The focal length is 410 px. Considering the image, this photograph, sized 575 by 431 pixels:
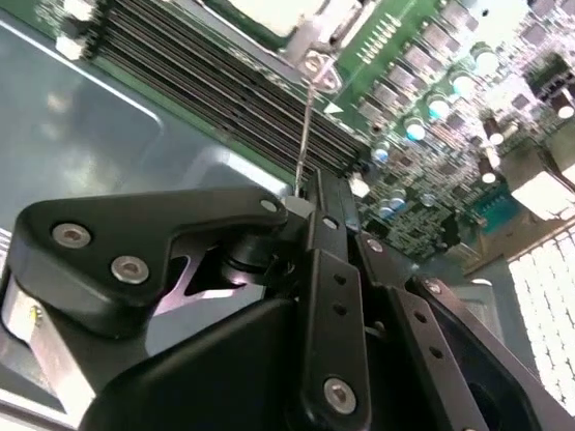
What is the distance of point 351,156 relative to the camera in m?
0.215

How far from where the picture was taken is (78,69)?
20.3 cm

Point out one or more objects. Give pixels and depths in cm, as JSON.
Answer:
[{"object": "thin metal lever", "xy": [308, 121], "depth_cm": 20.3}]

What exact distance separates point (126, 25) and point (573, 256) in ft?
0.728

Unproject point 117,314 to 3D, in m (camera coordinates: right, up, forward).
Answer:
(-0.029, -0.017, 0.069)

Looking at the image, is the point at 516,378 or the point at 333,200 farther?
the point at 333,200

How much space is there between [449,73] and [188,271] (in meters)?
0.146

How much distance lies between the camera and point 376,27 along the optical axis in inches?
6.82

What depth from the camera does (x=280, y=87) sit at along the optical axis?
7.81 inches

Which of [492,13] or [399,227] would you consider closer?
[492,13]

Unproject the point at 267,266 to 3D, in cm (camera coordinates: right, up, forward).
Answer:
(-0.5, -1.4, 11.5)

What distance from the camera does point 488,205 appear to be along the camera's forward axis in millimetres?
217

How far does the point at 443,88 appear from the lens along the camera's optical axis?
0.606ft

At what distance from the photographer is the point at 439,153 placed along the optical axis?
20.8 centimetres

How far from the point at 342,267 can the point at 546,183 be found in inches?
5.00

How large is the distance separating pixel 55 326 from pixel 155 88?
16.5cm

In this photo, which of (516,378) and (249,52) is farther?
(249,52)

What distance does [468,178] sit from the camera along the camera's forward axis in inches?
8.44
